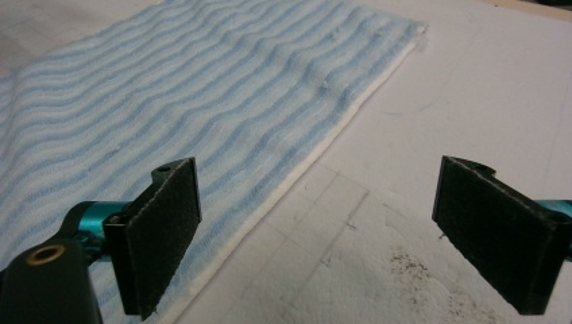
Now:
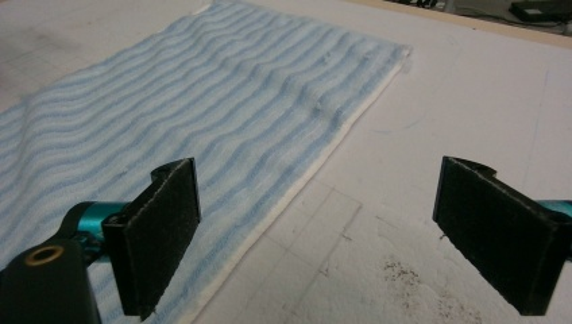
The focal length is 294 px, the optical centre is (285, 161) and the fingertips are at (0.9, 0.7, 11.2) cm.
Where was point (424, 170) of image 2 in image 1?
[436, 156]
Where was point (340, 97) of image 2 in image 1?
[349, 76]
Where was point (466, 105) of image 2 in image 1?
[484, 88]
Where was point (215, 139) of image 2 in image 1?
[213, 118]
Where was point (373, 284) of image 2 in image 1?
[378, 276]
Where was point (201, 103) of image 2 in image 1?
[200, 79]
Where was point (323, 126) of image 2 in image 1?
[329, 106]
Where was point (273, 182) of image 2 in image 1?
[273, 165]
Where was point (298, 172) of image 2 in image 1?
[301, 154]
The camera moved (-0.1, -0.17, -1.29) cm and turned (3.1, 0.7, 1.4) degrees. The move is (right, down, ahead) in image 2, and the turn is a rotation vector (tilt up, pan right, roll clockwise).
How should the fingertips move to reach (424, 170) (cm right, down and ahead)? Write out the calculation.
Match in image 1: (436, 156)
Lens distortion: small
Corrected for the turn = (436, 156) rotated by (-3.1, -0.7, -1.4) degrees = (432, 168)
Disparity in x = 432 − 424 = 8 px, too small to triangulate
Depth ≈ 18.7 cm
Right of the camera = (x − centre x) × depth / focal length = (424 − 285) × 18.7 / 294 = 8.8 cm
Down from the camera = (y − centre y) × depth / focal length = (170 − 161) × 18.7 / 294 = 0.6 cm
Offset = (right, down, depth) − fingertips = (8.8, 0.6, 18.7) − (0.9, 0.7, 11.2) = (7.9, -0.1, 7.5) cm
Would the fingertips close on that exact spot? no
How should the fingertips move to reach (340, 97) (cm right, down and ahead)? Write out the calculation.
Match in image 1: (349, 76)
Lens distortion: small
Corrected for the turn = (349, 76) rotated by (-3.1, -0.7, -1.4) degrees = (343, 92)
Disparity in y = 92 − 97 = -5 px, too small to triangulate
Depth ≈ 24.0 cm
Right of the camera = (x − centre x) × depth / focal length = (340 − 285) × 24.0 / 294 = 4.5 cm
Down from the camera = (y − centre y) × depth / focal length = (97 − 161) × 24.0 / 294 = -5.2 cm
Offset = (right, down, depth) − fingertips = (4.5, -5.2, 24.0) − (0.9, 0.7, 11.2) = (3.6, -5.9, 12.8) cm
Would the fingertips close on that exact spot? no
